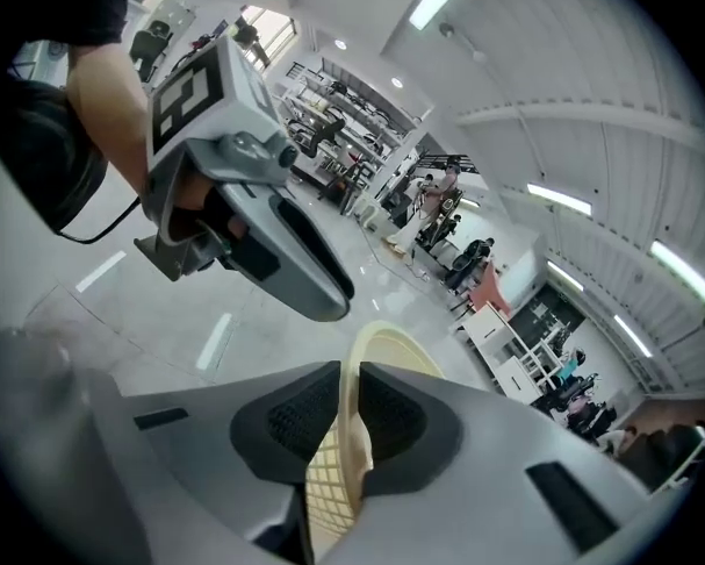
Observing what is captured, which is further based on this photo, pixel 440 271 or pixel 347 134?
pixel 440 271

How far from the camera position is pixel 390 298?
3.731 ft

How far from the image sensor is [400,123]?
2.416 m

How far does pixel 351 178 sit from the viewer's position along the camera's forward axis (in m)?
2.002

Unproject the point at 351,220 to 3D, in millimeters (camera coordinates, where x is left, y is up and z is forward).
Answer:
(16, 868, 2355)

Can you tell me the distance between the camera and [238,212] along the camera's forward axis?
7.9 centimetres

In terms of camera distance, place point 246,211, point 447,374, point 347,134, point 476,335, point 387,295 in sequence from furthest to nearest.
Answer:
point 347,134
point 476,335
point 387,295
point 447,374
point 246,211

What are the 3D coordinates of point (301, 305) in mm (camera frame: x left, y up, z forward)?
(32, -14, 106)

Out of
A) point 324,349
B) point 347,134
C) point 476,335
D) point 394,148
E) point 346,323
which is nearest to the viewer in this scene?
point 324,349

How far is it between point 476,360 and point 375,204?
7.410 ft

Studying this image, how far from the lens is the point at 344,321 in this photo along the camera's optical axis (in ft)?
2.137

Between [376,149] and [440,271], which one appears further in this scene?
[440,271]

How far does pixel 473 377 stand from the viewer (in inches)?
41.63

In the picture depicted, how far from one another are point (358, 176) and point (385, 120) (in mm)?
1303

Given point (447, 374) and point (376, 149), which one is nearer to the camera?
point (447, 374)

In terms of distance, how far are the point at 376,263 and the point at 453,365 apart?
3.289ft

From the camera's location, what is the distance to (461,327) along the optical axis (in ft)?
5.414

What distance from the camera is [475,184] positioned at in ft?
12.663

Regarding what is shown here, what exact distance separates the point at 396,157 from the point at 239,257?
363.0 cm

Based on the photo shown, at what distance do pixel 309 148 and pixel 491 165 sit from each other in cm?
399.2

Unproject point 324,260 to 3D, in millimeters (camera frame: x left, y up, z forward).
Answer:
(23, 17, 139)

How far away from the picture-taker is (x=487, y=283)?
6.356ft

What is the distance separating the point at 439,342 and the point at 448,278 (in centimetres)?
355.1
